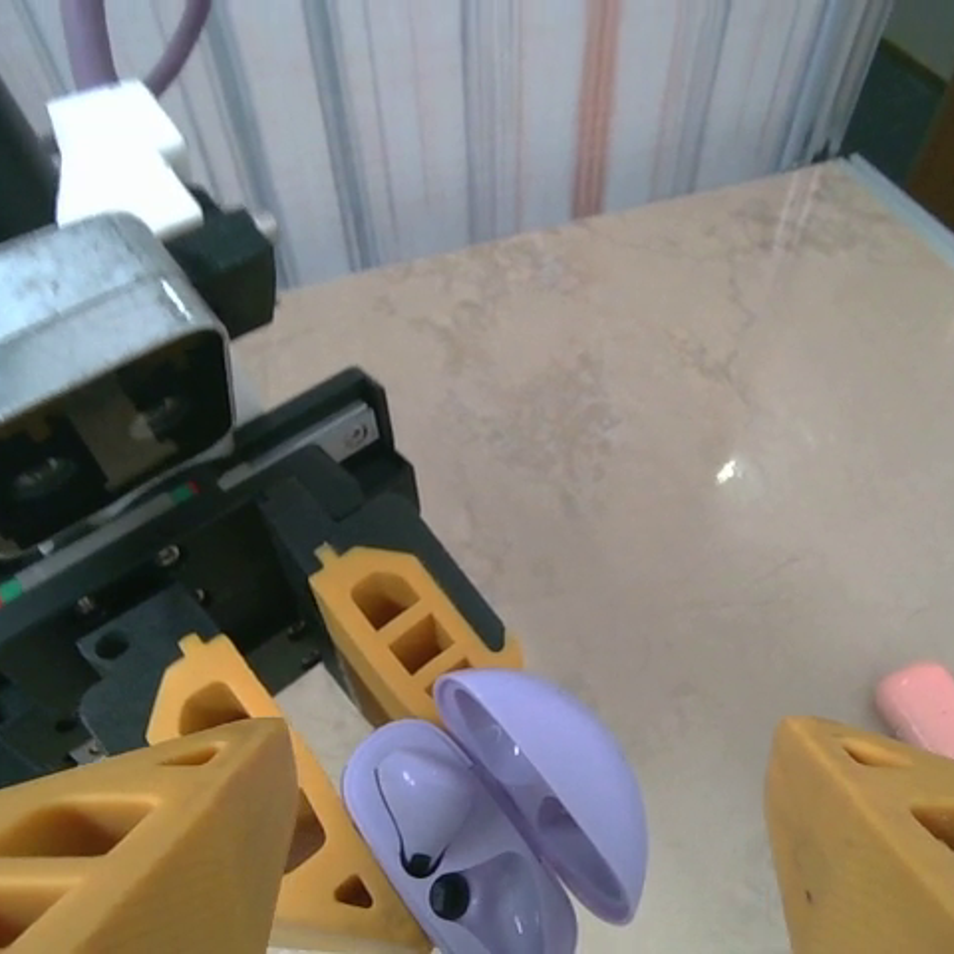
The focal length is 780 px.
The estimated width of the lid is 2cm.
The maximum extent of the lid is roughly 4cm.
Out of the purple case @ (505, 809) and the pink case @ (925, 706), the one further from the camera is the pink case.
